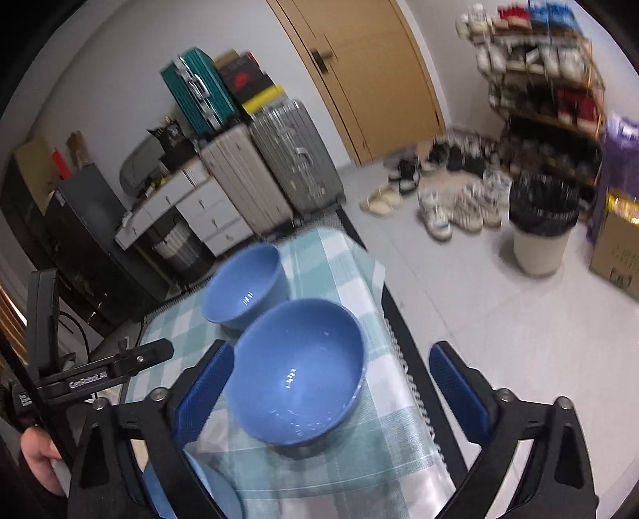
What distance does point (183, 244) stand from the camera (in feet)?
5.009

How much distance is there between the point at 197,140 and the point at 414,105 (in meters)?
1.664

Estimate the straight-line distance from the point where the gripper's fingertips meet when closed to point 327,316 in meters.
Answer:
0.151

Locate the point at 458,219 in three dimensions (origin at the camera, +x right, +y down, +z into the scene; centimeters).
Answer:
(55.7, -24.9, 94.4)

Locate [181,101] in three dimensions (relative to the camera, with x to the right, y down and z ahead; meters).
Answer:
(-0.855, -1.005, 0.940)

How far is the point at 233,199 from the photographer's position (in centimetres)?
137.7

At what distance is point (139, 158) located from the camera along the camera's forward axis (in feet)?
4.351

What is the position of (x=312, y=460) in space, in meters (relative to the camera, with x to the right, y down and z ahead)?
(-0.021, 0.217, 0.229)

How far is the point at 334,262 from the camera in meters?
0.455

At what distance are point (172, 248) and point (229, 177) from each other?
2.204 feet

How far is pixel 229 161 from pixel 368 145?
3.670 ft

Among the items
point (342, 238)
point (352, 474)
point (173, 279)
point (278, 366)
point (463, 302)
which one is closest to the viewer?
point (352, 474)

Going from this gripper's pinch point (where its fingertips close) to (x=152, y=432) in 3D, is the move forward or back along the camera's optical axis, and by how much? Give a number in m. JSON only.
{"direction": "back", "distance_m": 0.082}

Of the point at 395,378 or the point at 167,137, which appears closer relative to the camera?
the point at 395,378

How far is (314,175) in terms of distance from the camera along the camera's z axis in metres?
1.374

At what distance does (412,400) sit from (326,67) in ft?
6.481

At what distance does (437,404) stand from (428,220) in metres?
0.766

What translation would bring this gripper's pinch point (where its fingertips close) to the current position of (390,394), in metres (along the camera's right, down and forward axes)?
(0.068, 0.099, 0.125)

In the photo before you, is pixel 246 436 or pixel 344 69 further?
pixel 344 69

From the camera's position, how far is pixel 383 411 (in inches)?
9.60

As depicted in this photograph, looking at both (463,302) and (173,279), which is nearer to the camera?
(463,302)

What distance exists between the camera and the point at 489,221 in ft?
2.824

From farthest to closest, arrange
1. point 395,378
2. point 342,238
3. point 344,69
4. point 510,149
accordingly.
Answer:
1. point 344,69
2. point 510,149
3. point 342,238
4. point 395,378

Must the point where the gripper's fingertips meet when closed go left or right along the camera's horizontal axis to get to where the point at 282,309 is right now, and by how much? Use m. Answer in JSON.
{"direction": "left", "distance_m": 0.060}

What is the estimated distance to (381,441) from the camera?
0.219m

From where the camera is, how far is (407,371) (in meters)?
0.677

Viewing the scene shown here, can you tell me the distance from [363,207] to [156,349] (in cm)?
136.7
